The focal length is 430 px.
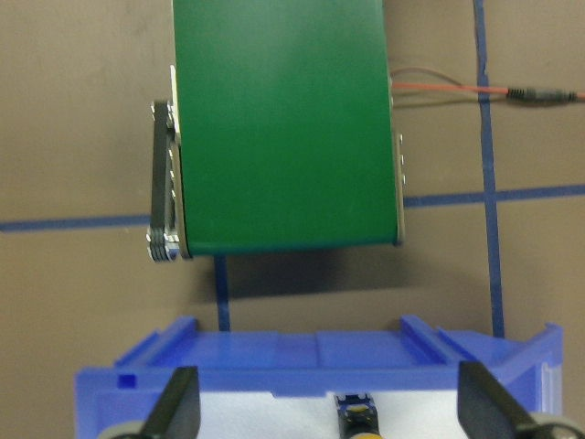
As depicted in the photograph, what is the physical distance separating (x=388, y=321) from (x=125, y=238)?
0.789 feet

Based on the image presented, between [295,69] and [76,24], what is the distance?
218mm

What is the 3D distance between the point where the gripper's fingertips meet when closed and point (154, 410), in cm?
6.7

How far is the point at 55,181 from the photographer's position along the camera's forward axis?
37.3 centimetres

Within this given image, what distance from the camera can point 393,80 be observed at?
1.216 ft

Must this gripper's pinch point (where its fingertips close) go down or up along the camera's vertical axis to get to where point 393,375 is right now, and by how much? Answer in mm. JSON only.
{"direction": "down", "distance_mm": 27}

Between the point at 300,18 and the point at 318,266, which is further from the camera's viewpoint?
the point at 318,266

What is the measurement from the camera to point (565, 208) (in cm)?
36.7

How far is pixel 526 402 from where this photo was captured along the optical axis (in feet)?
1.009

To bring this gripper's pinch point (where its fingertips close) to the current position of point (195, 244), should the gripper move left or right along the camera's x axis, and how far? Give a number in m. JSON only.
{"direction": "left", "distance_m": 0.081}

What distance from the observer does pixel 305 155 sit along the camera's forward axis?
0.300m

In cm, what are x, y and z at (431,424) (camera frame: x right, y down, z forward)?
(11.1, 16.5, 34.2)

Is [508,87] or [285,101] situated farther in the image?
[508,87]

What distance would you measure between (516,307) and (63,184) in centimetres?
41.0

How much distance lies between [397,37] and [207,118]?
188 millimetres

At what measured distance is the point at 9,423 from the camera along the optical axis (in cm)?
37.2

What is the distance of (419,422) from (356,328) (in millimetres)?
87

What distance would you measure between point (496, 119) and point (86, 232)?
1.219ft

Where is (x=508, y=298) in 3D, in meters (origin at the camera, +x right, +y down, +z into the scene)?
(0.186, 0.069, 0.368)

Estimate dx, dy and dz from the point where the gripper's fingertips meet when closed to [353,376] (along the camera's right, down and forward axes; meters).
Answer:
(0.020, 0.028, 0.071)

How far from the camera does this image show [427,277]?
14.50 inches

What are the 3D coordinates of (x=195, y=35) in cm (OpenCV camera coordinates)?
(-7.0, -13.0, 29.9)

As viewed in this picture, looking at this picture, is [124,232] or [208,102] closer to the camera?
[208,102]

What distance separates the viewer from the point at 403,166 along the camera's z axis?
370 mm

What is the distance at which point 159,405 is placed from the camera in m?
0.119
